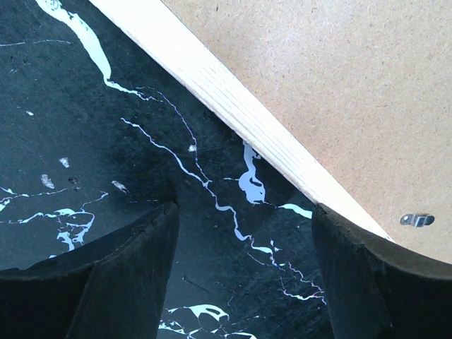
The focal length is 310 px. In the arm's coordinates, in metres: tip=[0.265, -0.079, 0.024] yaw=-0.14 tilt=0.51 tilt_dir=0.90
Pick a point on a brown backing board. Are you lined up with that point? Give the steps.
Brown backing board: at (405, 85)
Going straight down, the gripper lands at: (238, 198)
Error right in the image ≈ 0.078 m
Error up in the image ≈ 0.056 m
Image right, in the arm's axes = (cos(yaw), sin(yaw)) = (cos(-0.14), sin(-0.14)) = (0.990, -0.140)
Image up, in the arm's axes = (-sin(yaw), cos(yaw)) = (0.140, 0.990)
Move = error right × image right + error up × image up = 0.078 × (0.990, -0.140) + 0.056 × (0.140, 0.990) = (0.085, 0.045) m
New position = tip + move = (0.265, -0.079) + (0.085, 0.045) = (0.350, -0.034) m
Length of the move = √(0.085² + 0.045²) = 0.096 m
Lined up (within 0.02 m)? 0.096 ≥ 0.02, so no
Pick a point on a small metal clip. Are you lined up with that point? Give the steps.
Small metal clip: at (419, 220)
Going straight down, the gripper lands at: (238, 198)
Error right in the image ≈ 0.111 m
Error up in the image ≈ -0.026 m
Image right, in the arm's axes = (cos(yaw), sin(yaw)) = (cos(-0.14), sin(-0.14)) = (0.990, -0.140)
Image up, in the arm's axes = (-sin(yaw), cos(yaw)) = (0.140, 0.990)
Move = error right × image right + error up × image up = 0.111 × (0.990, -0.140) + (-0.026) × (0.140, 0.990) = (0.106, -0.041) m
New position = tip + move = (0.265, -0.079) + (0.106, -0.041) = (0.371, -0.120) m
Length of the move = √(0.106² + (-0.041)²) = 0.114 m
Lined up (within 0.02 m)? 0.114 ≥ 0.02, so no
